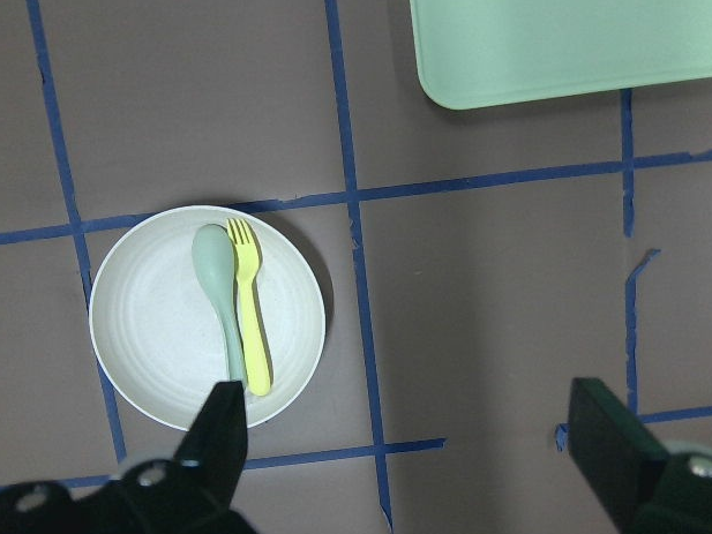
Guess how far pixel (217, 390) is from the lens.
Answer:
roughly 13.9 cm
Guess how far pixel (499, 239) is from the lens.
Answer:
roughly 47.1 cm
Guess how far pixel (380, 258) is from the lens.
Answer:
roughly 47.5 cm
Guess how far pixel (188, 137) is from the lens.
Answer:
roughly 45.7 cm
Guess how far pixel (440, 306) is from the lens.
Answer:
roughly 48.1 cm
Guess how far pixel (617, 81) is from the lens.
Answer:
roughly 44.4 cm
